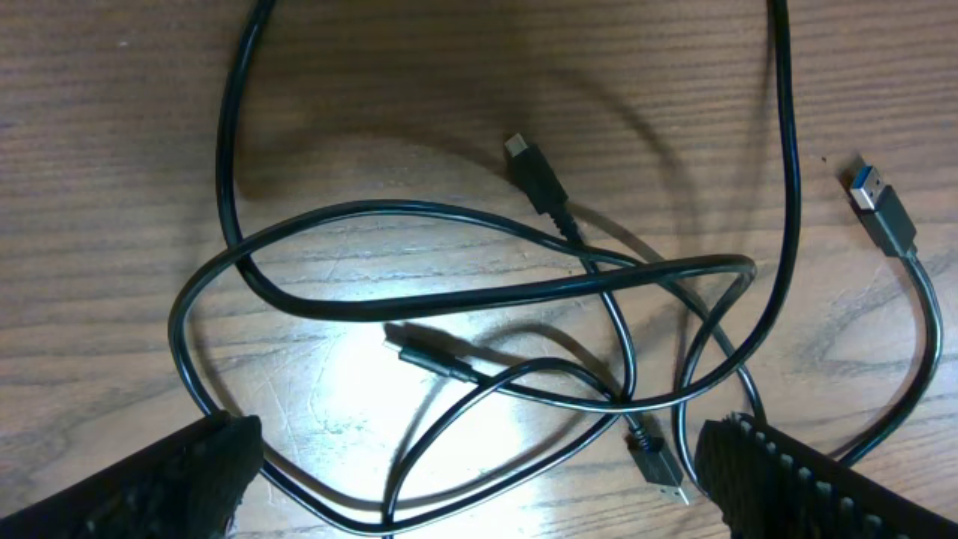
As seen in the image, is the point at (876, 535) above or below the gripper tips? below
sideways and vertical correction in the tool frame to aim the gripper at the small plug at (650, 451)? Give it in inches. right: 3 in; down: 3 in
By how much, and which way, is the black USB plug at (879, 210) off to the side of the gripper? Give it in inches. right: 6 in
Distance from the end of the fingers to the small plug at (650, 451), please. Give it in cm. 13 cm
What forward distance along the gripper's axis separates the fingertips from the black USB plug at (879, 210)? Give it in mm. 104 mm
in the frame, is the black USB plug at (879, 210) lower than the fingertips no
